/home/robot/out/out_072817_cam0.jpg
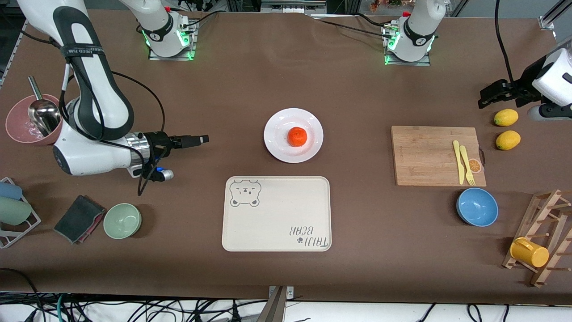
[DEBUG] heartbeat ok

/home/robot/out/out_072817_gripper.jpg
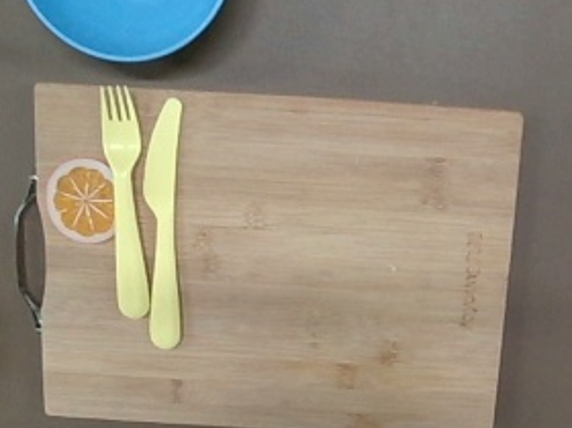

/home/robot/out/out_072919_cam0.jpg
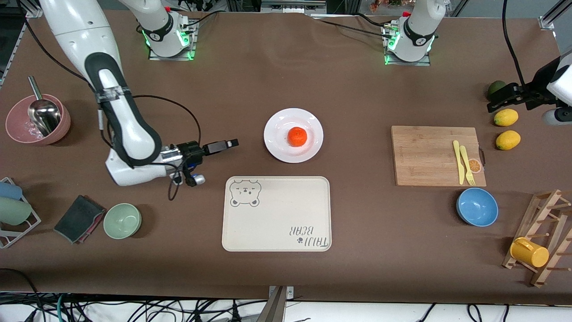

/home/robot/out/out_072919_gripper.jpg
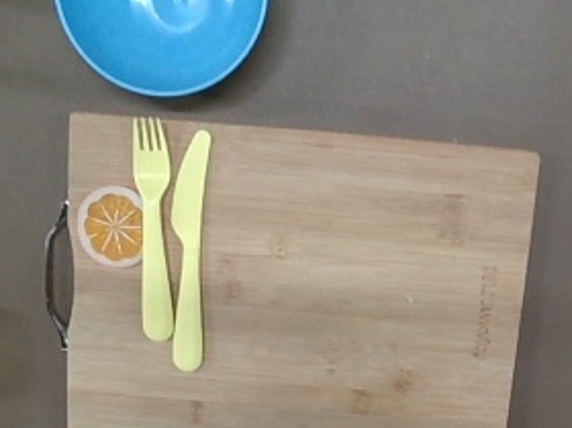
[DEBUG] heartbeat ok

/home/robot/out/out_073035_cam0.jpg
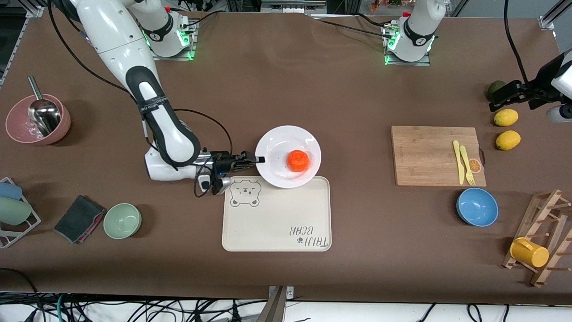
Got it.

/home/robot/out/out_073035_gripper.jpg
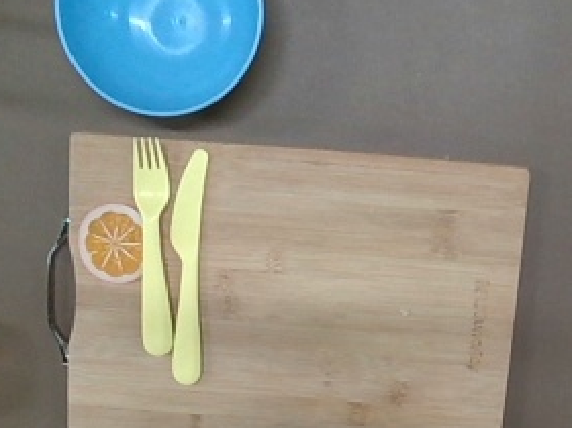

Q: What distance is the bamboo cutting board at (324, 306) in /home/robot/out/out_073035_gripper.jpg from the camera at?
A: 58.1 centimetres
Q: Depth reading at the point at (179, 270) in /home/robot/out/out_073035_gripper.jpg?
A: 58.7 centimetres
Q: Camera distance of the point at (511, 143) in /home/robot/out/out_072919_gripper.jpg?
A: 55.8 centimetres
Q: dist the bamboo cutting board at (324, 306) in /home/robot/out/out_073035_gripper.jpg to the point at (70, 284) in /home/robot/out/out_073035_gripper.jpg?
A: 19.1 centimetres
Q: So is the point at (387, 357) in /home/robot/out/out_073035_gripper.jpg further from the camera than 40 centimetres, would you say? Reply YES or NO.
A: YES
